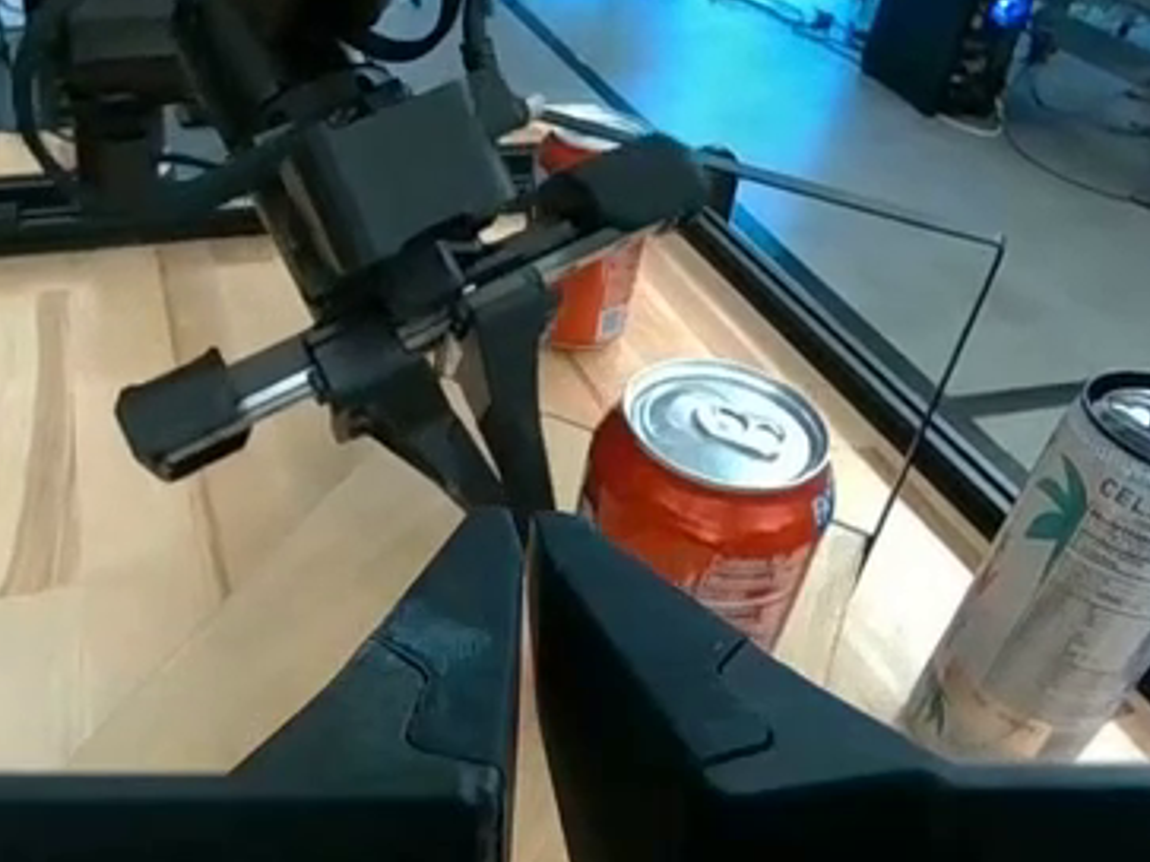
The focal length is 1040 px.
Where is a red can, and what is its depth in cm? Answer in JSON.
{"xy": [708, 476], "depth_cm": 25.1}
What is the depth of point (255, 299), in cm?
61.2
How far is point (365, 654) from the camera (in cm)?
7.4
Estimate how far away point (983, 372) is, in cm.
217.9
